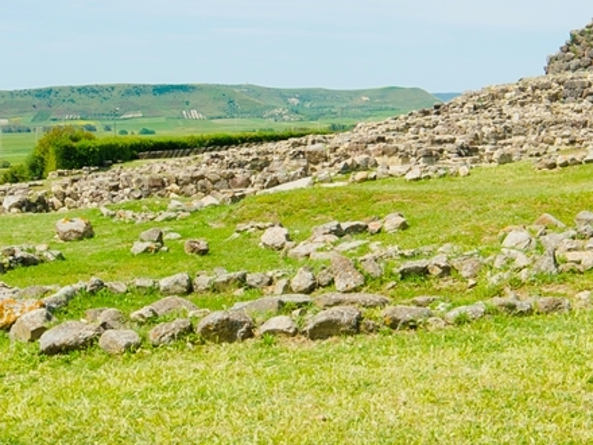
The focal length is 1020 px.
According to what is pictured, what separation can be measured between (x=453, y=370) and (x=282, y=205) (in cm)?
1340

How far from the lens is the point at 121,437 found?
28.8 feet

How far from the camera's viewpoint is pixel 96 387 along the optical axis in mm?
10633

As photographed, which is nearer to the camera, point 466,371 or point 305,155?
point 466,371

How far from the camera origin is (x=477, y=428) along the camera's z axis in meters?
8.27

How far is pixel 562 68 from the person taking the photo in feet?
155

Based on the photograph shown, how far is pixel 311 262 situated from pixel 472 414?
28.7 feet

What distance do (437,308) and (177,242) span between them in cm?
900

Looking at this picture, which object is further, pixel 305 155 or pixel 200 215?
pixel 305 155

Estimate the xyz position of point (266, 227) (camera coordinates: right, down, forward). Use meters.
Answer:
(-0.63, 0.10, 21.40)

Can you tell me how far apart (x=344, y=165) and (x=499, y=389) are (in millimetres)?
20018

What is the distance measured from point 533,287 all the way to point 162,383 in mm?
5839

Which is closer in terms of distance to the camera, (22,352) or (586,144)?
(22,352)

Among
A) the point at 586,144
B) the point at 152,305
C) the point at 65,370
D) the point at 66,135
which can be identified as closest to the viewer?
the point at 65,370

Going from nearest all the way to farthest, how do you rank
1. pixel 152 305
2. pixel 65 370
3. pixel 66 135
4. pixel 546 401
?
pixel 546 401
pixel 65 370
pixel 152 305
pixel 66 135

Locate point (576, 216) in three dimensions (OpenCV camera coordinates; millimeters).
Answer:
(5059, -109, 18163)

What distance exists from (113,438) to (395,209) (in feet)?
43.8

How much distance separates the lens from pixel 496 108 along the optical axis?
39777 mm

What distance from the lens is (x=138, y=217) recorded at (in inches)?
1000

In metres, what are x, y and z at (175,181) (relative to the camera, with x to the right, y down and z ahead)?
(-3.68, -1.26, 31.42)

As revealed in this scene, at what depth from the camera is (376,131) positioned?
36366mm

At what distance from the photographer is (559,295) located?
1328cm

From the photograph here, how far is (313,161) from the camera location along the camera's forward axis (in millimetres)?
32010
